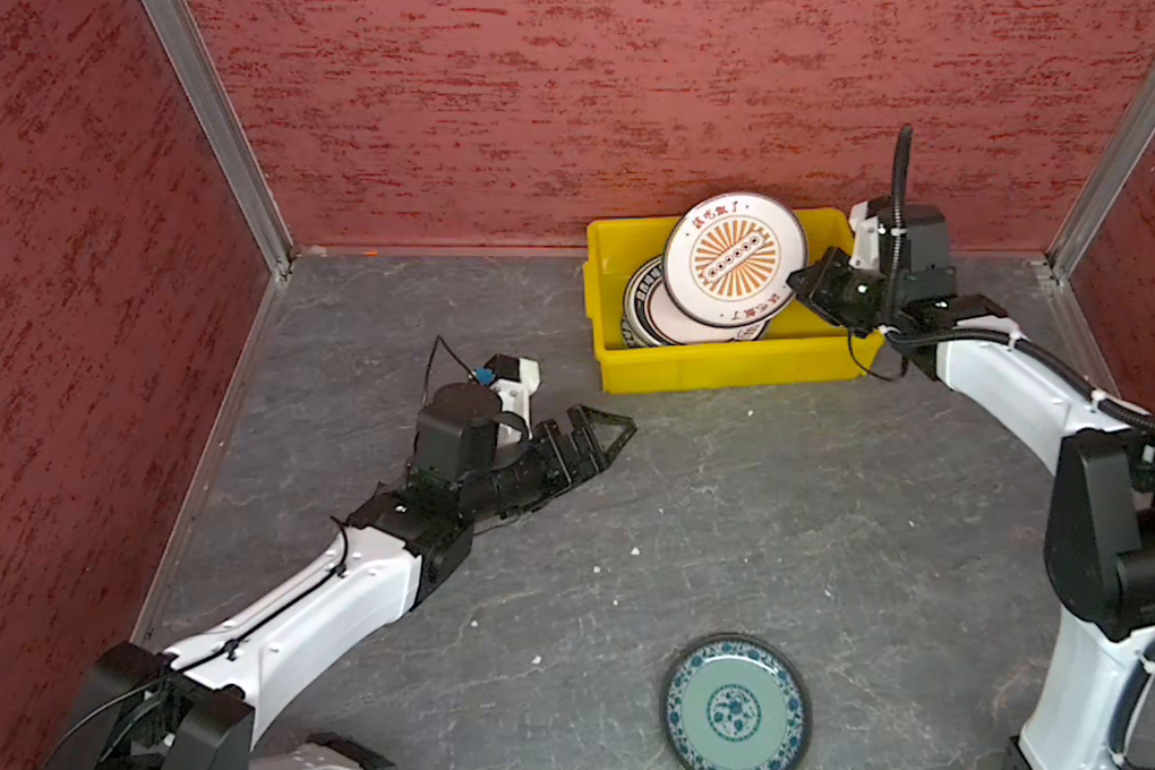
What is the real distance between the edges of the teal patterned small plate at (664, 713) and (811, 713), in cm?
14.7
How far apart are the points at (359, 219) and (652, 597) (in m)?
0.72
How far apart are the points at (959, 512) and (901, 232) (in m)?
0.41
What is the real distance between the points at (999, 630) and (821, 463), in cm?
26.3
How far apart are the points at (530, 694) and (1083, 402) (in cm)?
59.2
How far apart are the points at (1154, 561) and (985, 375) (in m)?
0.18
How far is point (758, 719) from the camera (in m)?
0.82
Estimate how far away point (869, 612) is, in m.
0.90
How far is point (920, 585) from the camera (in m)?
0.92
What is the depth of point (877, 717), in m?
0.83
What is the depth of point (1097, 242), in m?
1.23
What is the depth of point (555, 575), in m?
0.92
